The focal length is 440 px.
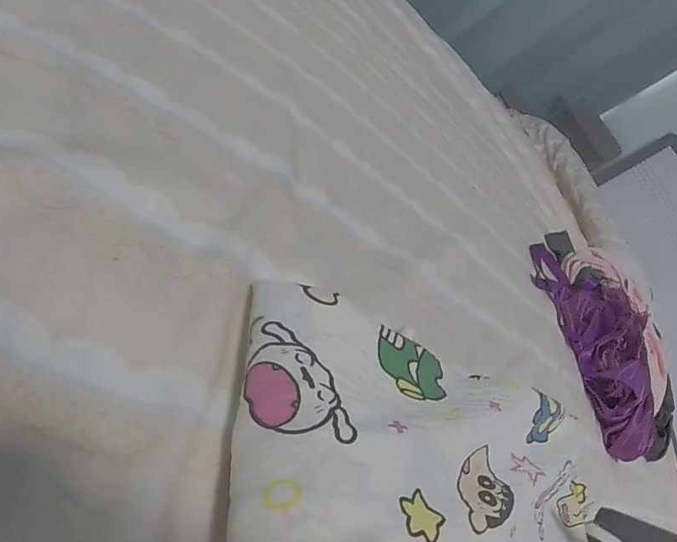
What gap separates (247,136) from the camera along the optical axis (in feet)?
0.842

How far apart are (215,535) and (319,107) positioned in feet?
1.028

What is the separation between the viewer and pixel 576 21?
1403mm

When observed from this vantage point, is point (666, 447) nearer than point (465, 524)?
No

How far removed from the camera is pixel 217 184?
0.216 meters

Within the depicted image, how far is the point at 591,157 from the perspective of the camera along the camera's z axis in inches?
62.23

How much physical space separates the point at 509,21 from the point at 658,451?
1371 millimetres

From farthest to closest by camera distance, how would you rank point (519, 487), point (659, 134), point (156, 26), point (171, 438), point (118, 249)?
point (659, 134)
point (156, 26)
point (519, 487)
point (118, 249)
point (171, 438)

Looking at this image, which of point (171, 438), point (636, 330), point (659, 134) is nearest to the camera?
point (171, 438)

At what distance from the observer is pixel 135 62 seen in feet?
0.724

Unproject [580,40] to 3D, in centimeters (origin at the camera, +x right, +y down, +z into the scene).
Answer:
(88.6, -87.1, 146.8)

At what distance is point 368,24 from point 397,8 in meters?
0.374

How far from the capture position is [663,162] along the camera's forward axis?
4.586 ft

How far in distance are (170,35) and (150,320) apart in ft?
0.673

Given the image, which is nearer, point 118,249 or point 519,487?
point 118,249

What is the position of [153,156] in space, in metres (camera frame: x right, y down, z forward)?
(-0.084, -0.056, 0.194)

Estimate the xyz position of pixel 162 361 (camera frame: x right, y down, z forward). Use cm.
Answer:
(-6.2, 3.1, 14.5)

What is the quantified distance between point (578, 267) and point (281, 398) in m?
0.711

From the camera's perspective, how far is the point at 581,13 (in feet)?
4.501

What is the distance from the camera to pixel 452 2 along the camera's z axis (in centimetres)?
133.9

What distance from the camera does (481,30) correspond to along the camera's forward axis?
4.666 feet

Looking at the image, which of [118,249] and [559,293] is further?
[559,293]

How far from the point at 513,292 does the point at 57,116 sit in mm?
443
